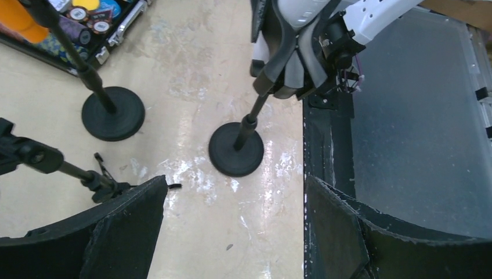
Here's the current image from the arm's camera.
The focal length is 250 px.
[INFO] forward reach from the fingertips to the small tripod at (24, 151): 0.028 m
[INFO] the tripod stand at (113, 110) ahead of fingertips along the gripper's pointing direction: 0.265 m
[INFO] the tripod stand at (113, 110) left/right of gripper: left
[INFO] the small tripod at (24, 151) lateral position vs fingertips: left: 0.147 m
